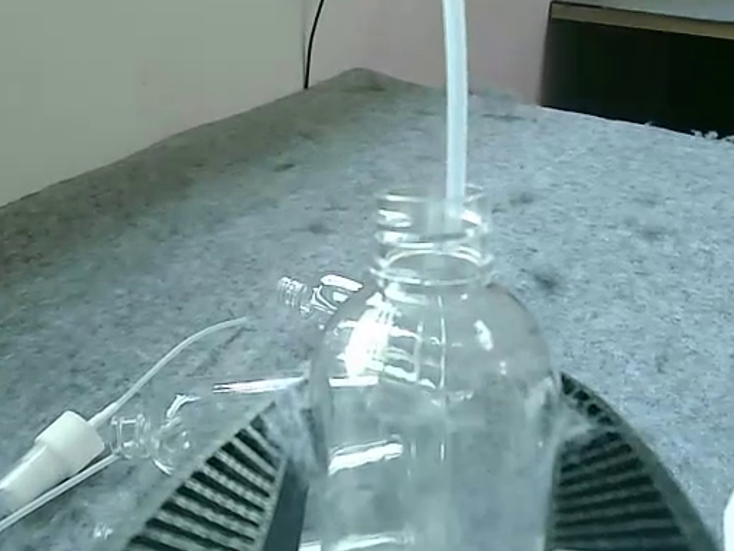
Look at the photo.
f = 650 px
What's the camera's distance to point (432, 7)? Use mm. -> 850 millimetres
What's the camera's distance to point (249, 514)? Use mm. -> 94 millimetres
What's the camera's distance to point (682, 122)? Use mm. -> 1385 millimetres
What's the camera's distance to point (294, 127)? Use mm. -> 607 millimetres
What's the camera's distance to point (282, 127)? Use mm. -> 607 millimetres
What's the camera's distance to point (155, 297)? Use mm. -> 380 millimetres
